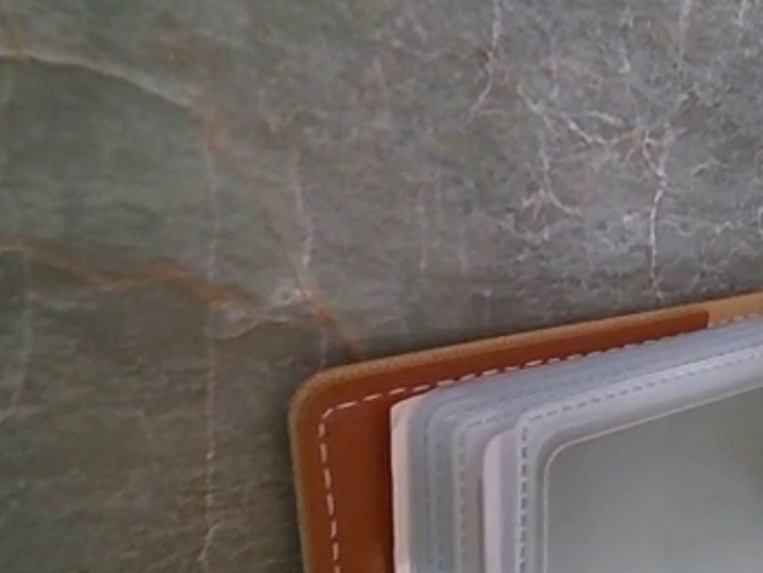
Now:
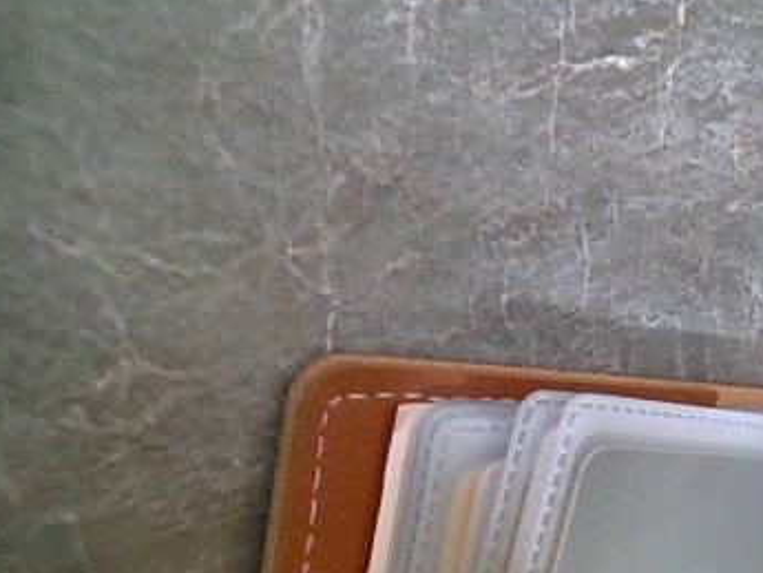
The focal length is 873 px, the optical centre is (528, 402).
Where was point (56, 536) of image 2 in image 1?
[476, 304]
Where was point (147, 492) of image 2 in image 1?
[531, 288]
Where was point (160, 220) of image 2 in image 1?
[583, 99]
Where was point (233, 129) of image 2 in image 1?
[634, 48]
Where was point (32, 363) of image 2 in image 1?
[496, 178]
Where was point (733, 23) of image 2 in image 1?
out of view
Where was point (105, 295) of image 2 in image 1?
[543, 142]
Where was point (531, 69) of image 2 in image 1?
out of view
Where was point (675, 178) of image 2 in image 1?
out of view
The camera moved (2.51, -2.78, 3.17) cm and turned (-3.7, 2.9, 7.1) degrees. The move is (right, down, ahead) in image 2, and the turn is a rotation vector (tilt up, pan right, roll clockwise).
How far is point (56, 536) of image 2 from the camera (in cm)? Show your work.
Match in image 1: (476, 304)
Lens distortion: small
Without the rotation = (476, 304) rotated by (3.7, -2.9, -7.1) degrees = (415, 256)
Shift in x = 415 - 56 = 359 px
Pixels from centre = 415 - 528 = -113 px
Depth = (focal length * move right - pixels from centre * move ahead) / shift = (873 * 2.51 - (-113) * 3.17) / 359 = (2191.23 - (-358.21)) / 359 = 2549.44 / 359 = 7.1 cm
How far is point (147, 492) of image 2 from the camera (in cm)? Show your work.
Match in image 1: (531, 288)
Lens distortion: small
Without the rotation = (531, 288) rotated by (3.7, -2.9, -7.1) degrees = (469, 233)
Shift in x = 469 - 147 = 322 px
Pixels from centre = 469 - 528 = -59 px
Depth = (focal length * move right - pixels from centre * move ahead) / shift = (873 * 2.51 - (-59) * 3.17) / 322 = (2191.23 - (-187.03)) / 322 = 2378.26 / 322 = 7.4 cm
